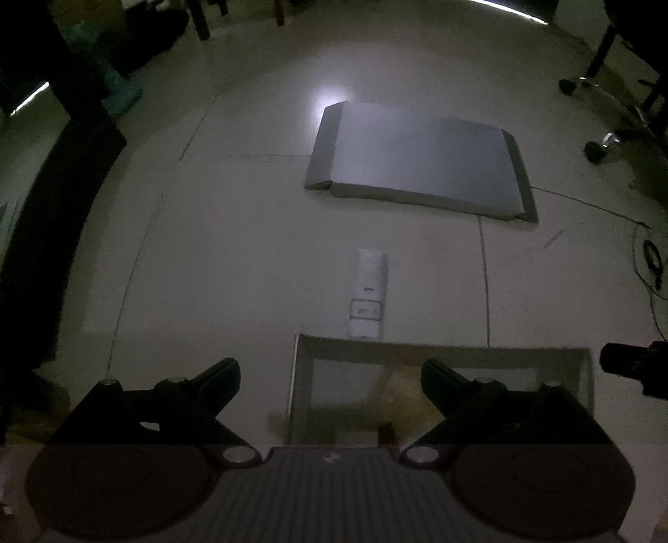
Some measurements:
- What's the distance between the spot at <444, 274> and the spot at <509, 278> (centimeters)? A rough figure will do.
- 13 cm
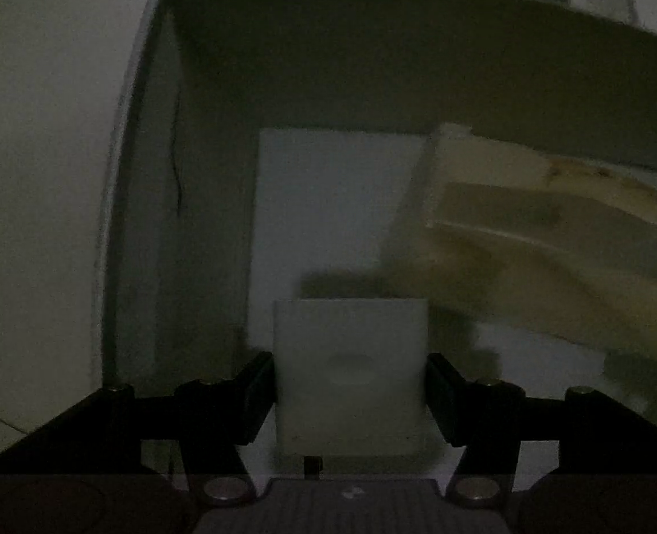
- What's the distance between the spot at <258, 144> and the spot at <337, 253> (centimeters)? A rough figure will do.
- 7 cm
